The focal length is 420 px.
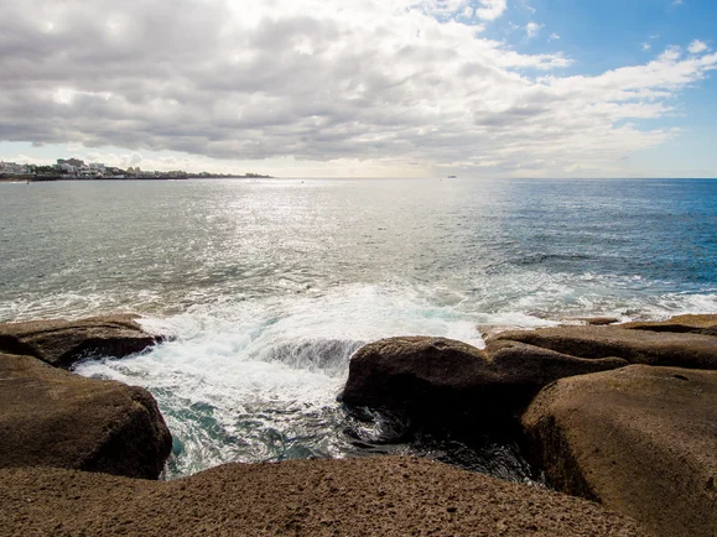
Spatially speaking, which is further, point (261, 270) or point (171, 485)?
point (261, 270)

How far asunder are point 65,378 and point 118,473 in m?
4.13

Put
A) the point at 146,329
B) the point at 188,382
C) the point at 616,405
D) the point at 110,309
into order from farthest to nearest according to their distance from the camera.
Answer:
1. the point at 110,309
2. the point at 146,329
3. the point at 188,382
4. the point at 616,405

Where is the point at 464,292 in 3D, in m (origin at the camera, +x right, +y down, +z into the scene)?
(6.33, 1.44, 25.17)

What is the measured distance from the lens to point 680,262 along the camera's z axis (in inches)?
1324

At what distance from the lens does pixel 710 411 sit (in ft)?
29.8

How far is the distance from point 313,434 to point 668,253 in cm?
3934

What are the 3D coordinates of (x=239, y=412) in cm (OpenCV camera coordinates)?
(-342, 415, 1207)

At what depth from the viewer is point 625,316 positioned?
21.2 m

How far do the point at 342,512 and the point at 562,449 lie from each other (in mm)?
5117

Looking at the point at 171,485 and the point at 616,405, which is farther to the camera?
the point at 616,405

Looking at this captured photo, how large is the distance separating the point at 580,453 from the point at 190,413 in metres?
9.88

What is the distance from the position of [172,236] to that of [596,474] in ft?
157

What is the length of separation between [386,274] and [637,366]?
1943cm

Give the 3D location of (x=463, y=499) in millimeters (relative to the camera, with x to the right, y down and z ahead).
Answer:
(1653, 3632, 6643)

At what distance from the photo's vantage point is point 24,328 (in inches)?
578

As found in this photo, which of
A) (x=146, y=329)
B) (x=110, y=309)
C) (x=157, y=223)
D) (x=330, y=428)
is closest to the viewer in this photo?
(x=330, y=428)

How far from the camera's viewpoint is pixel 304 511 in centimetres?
641

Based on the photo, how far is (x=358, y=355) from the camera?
12.8 m

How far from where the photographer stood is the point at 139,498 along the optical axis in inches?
268

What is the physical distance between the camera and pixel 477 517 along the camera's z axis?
618cm

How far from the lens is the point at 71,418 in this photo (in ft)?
29.0

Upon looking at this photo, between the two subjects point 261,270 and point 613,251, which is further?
point 613,251
